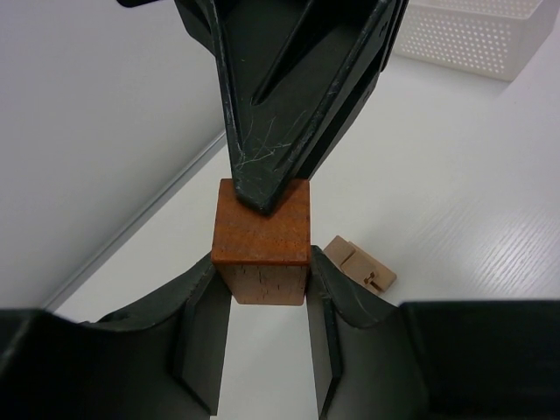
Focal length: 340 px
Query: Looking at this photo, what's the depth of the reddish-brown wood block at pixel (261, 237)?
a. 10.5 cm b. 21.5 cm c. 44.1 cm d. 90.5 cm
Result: a. 10.5 cm
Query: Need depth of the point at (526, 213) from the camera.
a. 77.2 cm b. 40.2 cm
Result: b. 40.2 cm
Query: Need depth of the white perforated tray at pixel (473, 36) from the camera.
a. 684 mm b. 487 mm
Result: b. 487 mm
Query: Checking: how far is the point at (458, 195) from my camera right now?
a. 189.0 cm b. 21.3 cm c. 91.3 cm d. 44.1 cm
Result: d. 44.1 cm
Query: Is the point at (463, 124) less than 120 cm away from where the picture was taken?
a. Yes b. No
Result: a. Yes
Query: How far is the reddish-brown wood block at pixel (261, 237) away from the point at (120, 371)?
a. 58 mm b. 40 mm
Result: a. 58 mm
